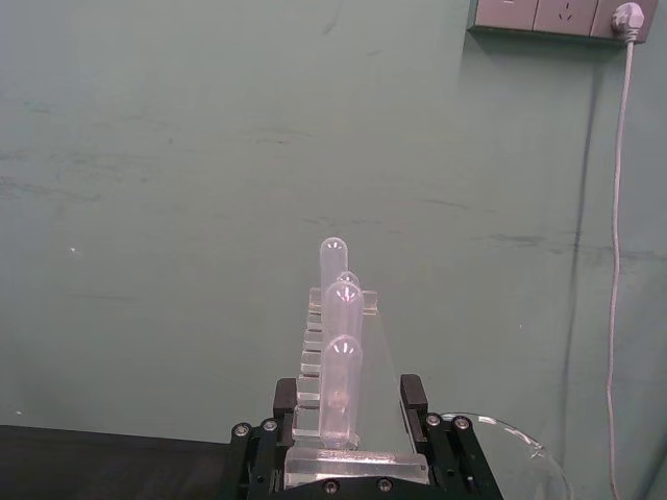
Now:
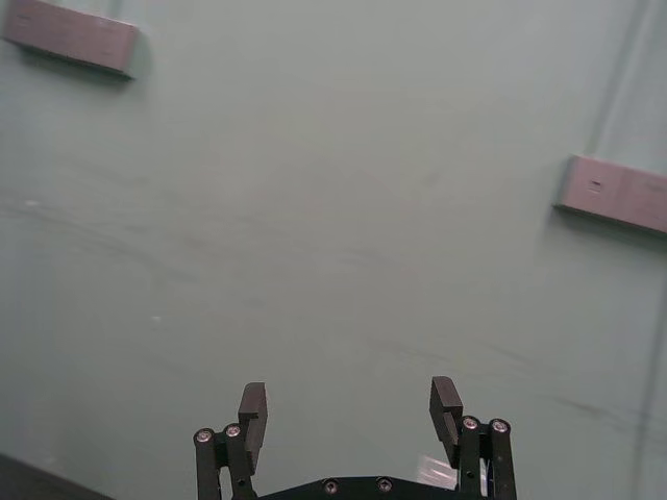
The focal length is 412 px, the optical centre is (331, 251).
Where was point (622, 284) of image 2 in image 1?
[547, 106]
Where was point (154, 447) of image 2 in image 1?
[115, 375]
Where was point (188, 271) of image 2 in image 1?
[86, 191]
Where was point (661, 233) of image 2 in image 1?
[581, 38]
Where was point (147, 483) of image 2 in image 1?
[120, 409]
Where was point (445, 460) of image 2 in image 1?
[399, 319]
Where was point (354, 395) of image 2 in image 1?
[299, 278]
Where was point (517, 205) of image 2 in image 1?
[428, 37]
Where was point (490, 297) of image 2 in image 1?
[415, 147]
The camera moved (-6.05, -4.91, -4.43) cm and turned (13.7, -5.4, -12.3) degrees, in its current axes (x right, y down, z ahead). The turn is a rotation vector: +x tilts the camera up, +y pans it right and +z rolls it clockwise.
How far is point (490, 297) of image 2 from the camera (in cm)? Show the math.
In image 1: (415, 147)
Lens distortion: small
Without the rotation = (415, 147) rotated by (-13.7, 5.4, 12.3) degrees = (463, 270)
Disparity in x = 463 - 490 = -27 px
Pixels from centre = 463 - 331 = 132 px
Depth = (focal length * move right - pixels from centre * move ahead) / disparity = (412 * (-6.05) - 132 * (-4.43)) / (-27) = (-2492.6 - (-584.76)) / (-27) = -1907.84 / (-27) = 70.7 cm
